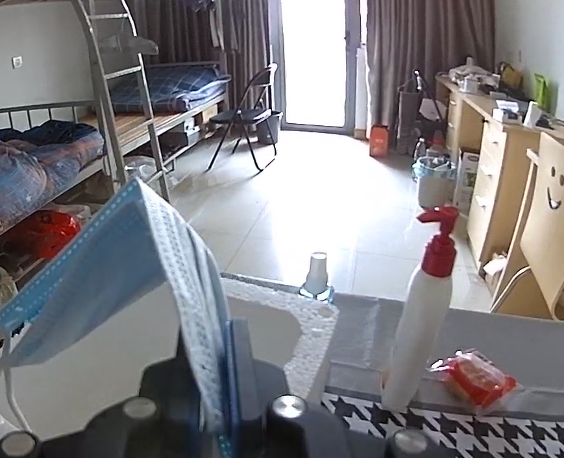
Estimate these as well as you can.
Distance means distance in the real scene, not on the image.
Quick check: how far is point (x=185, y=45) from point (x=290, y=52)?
3.4 ft.
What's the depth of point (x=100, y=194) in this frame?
7.5 ft.
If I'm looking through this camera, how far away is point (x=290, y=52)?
11.8 ft.
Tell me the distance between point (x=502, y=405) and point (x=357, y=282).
4.9 ft.
